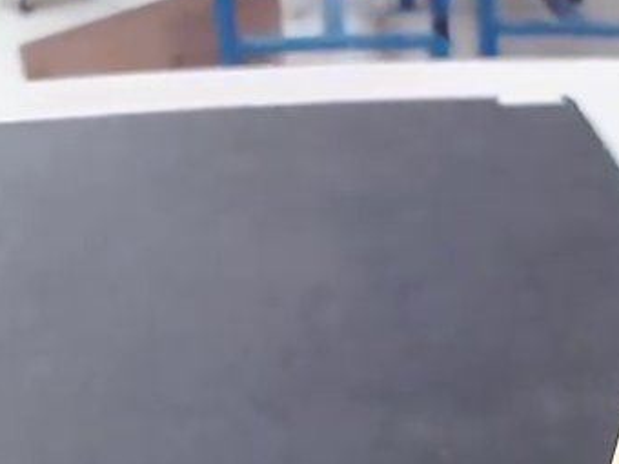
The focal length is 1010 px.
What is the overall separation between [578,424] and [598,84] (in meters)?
0.619

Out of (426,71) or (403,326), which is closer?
(403,326)

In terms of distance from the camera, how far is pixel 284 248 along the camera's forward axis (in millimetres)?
701

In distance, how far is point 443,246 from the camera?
69.5 centimetres

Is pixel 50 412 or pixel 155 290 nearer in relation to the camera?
pixel 50 412

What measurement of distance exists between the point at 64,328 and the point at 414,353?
0.712ft

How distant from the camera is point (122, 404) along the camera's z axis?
0.538m

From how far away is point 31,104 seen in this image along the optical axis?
104.3 centimetres

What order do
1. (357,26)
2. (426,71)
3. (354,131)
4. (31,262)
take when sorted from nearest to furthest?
(31,262), (354,131), (426,71), (357,26)

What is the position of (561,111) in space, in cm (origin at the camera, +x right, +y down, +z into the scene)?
(24.7, -11.8, 94.3)

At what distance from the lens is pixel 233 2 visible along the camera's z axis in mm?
2984

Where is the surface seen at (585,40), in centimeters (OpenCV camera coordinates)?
(110.7, -76.3, 378.6)

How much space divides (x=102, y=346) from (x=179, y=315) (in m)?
0.055

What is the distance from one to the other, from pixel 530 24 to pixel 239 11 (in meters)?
0.984

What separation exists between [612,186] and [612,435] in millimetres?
335

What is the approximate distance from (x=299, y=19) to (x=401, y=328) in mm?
3333

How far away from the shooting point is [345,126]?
924mm

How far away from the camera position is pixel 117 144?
90.6 centimetres

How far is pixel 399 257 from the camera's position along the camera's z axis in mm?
684

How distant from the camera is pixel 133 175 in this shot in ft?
2.745

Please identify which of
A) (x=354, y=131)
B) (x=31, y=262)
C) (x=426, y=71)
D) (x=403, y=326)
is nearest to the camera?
(x=403, y=326)

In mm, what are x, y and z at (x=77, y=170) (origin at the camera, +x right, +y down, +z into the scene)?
(-200, -54, 854)

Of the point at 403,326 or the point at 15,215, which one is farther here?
the point at 15,215
